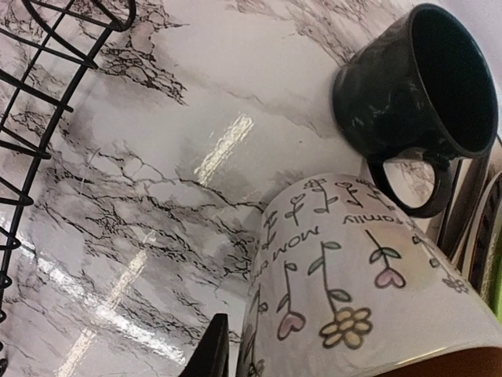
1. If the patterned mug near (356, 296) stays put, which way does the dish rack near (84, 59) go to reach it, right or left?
right
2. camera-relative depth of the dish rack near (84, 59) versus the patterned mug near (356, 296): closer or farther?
farther
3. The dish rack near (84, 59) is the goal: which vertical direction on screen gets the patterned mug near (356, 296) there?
up
